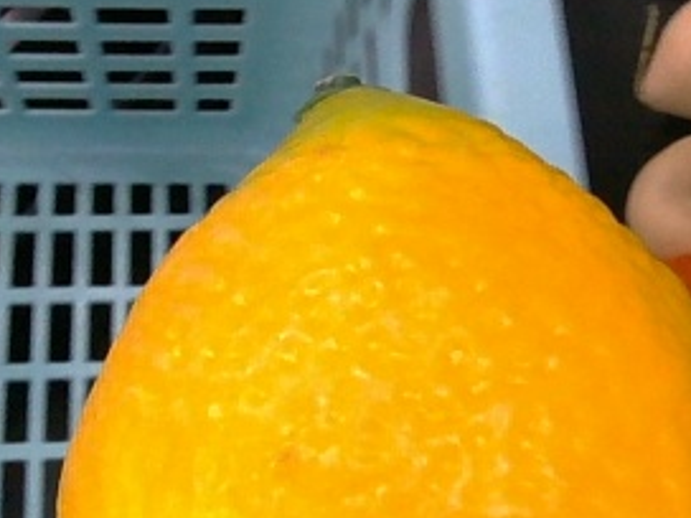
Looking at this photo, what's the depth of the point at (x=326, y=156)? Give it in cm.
The point at (x=326, y=156) has a depth from the camera of 7.6 cm.

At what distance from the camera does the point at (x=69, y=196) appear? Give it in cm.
From the viewpoint of this photo, the point at (x=69, y=196) is 36.2 cm away.

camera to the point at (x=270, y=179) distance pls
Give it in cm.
Measured from the camera, the point at (x=270, y=179) is 7.8 cm away.

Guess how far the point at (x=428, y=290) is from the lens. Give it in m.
The distance between the lens and the point at (x=428, y=290) is 0.066 m.

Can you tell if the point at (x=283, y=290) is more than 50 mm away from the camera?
yes

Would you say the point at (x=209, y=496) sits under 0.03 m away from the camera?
no

